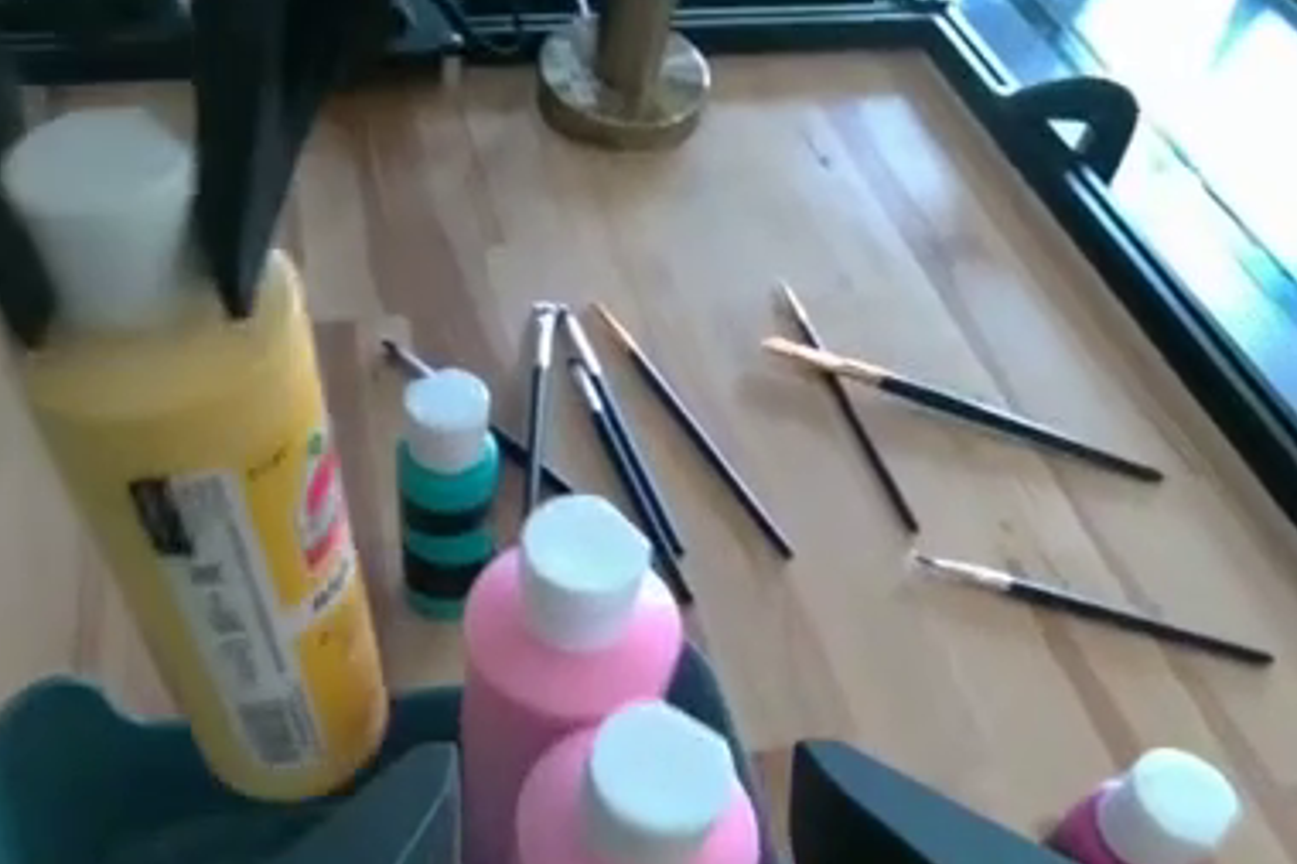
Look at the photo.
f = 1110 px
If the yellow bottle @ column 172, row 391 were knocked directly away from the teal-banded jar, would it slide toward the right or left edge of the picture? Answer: left
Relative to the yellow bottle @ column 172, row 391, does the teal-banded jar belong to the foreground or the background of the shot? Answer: the background
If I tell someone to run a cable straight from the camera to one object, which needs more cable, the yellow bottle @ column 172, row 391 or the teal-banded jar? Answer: the teal-banded jar
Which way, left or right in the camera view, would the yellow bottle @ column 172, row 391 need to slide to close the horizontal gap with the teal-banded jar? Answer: right
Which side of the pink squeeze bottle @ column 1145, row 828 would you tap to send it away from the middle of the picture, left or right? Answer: left
